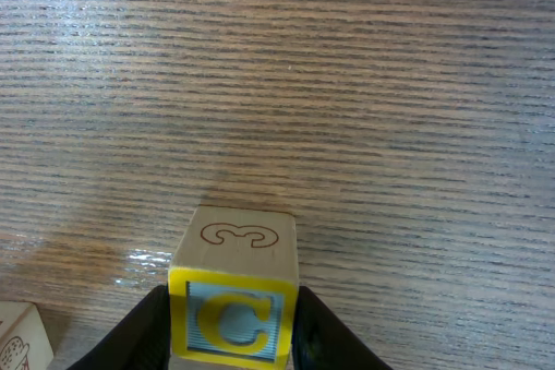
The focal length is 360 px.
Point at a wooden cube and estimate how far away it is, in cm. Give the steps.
Pixel: (233, 266)
Endpoints: (169, 281), (296, 293)
Apparent span = sqrt((296 - 169)**2 + (293 - 281)**2) = 128 px
Actual span ~ 2.9 cm
Depth = focal length * actual span / apparent span = 360 * 2.9 / 128 = 8.2 cm
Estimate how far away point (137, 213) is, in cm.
11.2
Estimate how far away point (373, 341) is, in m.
0.120
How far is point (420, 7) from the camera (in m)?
0.080
